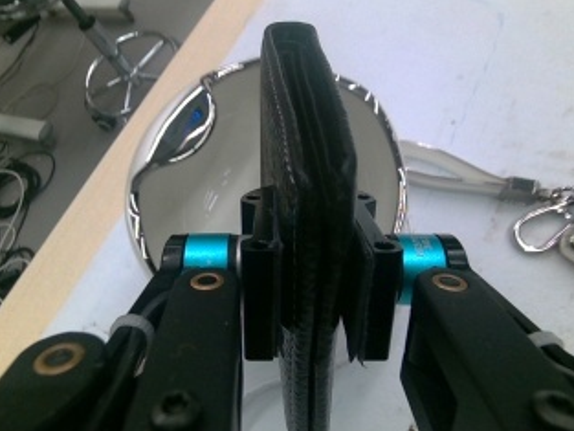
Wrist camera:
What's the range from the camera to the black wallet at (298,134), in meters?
0.077 meters.
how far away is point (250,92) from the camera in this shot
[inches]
8.3 inches.
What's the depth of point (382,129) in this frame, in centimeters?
18.7 centimeters.
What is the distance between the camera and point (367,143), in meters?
0.194 meters.
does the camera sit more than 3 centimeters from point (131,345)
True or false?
True.
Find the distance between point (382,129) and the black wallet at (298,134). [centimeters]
12.0 centimeters.
